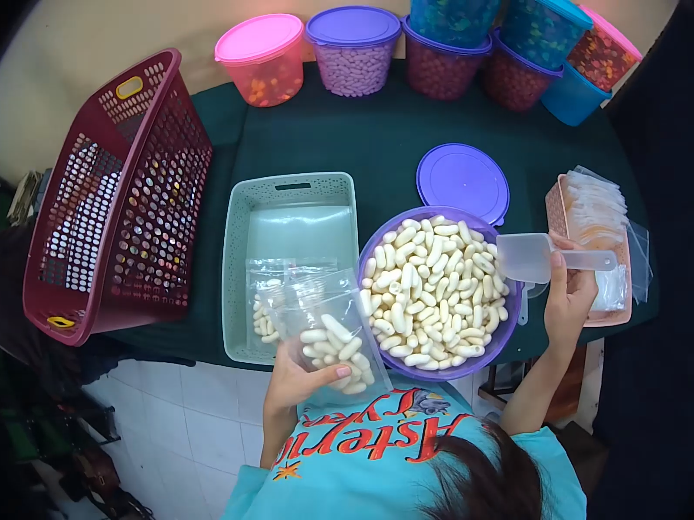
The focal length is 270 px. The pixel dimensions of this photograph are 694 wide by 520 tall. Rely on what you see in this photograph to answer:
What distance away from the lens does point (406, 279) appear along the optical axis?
295mm

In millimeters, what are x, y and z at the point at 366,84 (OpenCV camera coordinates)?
(40, -408, 522)

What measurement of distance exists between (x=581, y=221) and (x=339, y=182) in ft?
1.58

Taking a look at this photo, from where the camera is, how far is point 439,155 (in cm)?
49.8

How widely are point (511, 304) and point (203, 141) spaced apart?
685 millimetres

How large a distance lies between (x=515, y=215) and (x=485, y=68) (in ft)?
1.21

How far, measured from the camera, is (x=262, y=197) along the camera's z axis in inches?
19.68

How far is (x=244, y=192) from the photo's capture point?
470 millimetres

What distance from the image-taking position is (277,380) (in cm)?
26.2

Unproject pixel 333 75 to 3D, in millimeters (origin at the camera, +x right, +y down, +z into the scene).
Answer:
(-36, -417, 500)

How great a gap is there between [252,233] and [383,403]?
38.7cm

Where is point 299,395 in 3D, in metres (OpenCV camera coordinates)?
(-0.051, 0.143, 0.253)

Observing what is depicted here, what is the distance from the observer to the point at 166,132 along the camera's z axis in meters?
0.35

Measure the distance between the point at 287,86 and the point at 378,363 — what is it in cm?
66.4

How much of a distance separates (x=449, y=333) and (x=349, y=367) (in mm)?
128

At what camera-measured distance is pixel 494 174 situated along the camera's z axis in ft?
1.57

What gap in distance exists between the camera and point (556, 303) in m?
0.19

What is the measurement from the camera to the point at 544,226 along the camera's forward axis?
457mm
